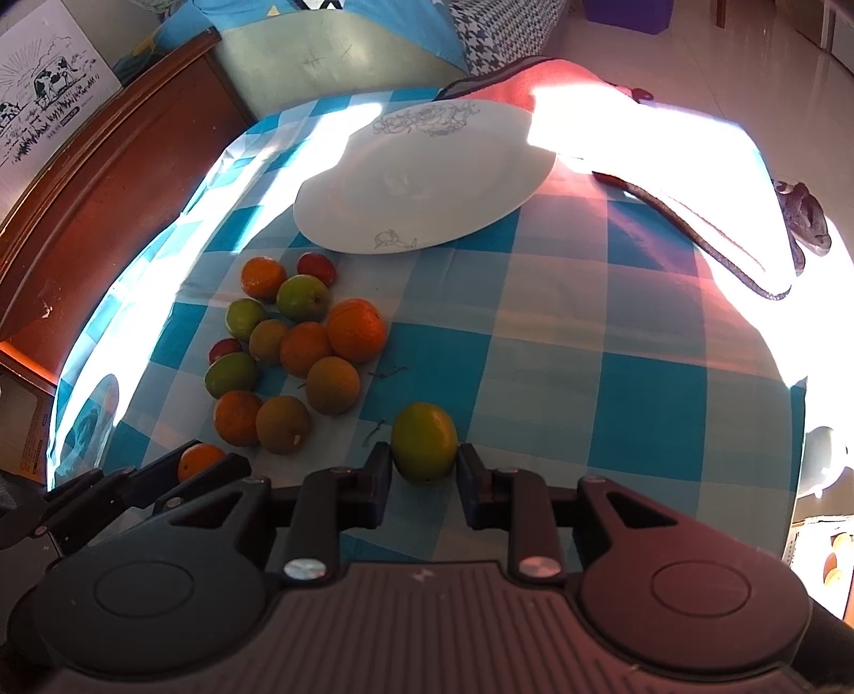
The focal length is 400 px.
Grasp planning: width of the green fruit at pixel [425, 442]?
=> 0.9 in
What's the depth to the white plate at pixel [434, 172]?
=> 10.8 in
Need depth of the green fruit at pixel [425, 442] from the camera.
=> 5.4 in
